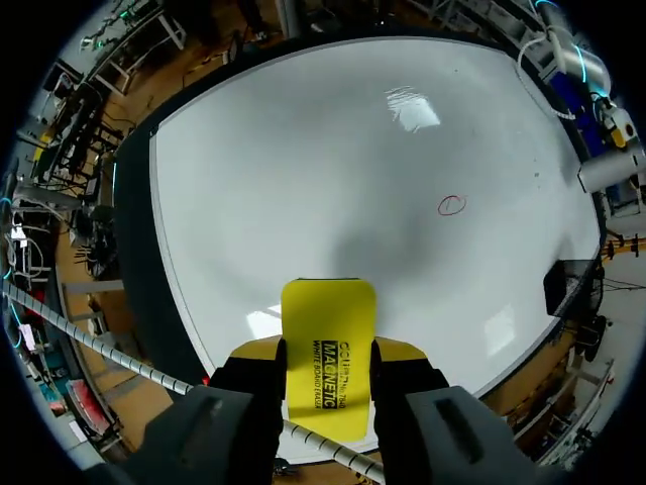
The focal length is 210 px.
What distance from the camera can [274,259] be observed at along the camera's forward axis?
0.210m

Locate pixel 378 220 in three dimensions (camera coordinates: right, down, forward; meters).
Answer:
(0.050, -0.027, 0.208)

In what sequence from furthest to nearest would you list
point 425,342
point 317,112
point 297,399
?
point 317,112, point 425,342, point 297,399

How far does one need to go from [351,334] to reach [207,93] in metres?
0.377

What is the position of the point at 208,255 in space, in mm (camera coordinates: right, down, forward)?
(-135, 9, 213)

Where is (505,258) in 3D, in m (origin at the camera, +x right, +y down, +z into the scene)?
(0.223, 0.013, 0.199)

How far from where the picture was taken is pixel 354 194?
21.1cm

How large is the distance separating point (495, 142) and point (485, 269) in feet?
0.609

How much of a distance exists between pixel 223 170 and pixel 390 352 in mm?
246

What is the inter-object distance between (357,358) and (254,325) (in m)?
0.149

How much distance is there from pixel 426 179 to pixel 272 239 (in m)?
0.179

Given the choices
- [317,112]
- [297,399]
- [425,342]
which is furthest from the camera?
[317,112]

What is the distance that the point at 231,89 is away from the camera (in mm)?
229

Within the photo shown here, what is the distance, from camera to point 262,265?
21.0cm

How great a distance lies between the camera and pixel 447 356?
19.5cm

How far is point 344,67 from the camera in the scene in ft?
0.733

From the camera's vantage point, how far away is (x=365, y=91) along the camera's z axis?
21.9 centimetres

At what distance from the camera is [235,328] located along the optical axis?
20.6 centimetres

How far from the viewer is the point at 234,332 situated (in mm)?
206

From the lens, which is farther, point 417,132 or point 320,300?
point 417,132

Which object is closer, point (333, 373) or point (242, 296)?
point (333, 373)

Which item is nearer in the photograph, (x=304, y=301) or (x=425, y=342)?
(x=304, y=301)

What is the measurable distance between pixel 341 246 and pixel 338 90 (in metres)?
0.202
